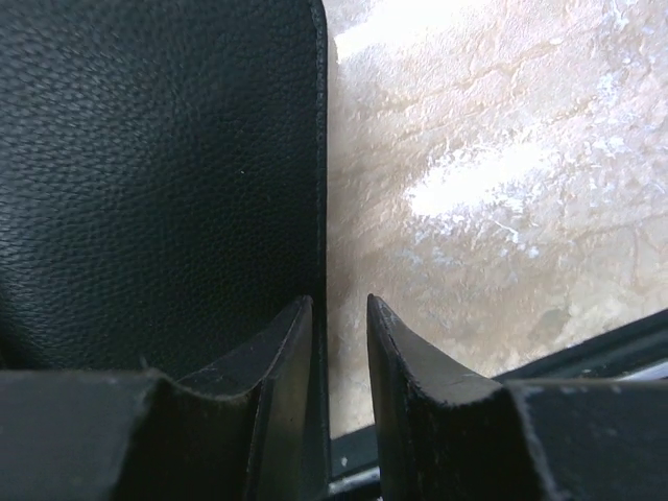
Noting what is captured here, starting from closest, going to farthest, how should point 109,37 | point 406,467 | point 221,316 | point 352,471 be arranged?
point 406,467 → point 109,37 → point 221,316 → point 352,471

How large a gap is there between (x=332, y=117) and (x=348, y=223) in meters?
0.041

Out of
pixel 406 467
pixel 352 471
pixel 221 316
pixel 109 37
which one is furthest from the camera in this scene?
pixel 352 471

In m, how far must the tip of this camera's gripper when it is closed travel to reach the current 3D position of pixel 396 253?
0.035

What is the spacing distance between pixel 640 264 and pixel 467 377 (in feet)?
0.430

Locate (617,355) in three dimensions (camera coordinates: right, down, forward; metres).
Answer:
(0.119, 0.043, 0.176)

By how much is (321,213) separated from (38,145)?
95mm

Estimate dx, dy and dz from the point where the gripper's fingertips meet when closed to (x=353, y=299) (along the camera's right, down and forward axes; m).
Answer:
(0.006, 0.000, 0.024)

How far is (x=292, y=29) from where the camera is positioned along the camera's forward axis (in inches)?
5.15

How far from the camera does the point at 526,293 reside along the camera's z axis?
169mm

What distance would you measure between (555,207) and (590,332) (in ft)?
0.193

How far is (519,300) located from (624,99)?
0.083m

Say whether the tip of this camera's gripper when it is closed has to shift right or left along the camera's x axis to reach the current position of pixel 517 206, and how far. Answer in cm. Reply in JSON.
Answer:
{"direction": "right", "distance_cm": 6.9}

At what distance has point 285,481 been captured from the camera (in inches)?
3.32

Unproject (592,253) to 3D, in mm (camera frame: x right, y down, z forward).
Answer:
(100, -2, 163)

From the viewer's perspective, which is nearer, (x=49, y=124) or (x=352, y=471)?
(x=49, y=124)

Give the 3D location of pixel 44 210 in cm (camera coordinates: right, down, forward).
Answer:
(-10.0, -1.6, 13.6)

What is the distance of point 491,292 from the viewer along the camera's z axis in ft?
0.557

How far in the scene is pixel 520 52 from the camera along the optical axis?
0.141 m

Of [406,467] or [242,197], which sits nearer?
[406,467]

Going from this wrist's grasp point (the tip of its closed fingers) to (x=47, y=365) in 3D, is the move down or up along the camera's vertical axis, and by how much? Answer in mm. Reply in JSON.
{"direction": "down", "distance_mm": 24}

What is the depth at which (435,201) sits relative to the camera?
0.159m

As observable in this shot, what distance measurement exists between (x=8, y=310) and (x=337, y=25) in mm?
154

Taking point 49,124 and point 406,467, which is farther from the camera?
point 49,124

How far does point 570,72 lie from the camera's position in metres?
0.143

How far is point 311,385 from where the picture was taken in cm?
16.8

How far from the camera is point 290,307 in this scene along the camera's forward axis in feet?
0.427
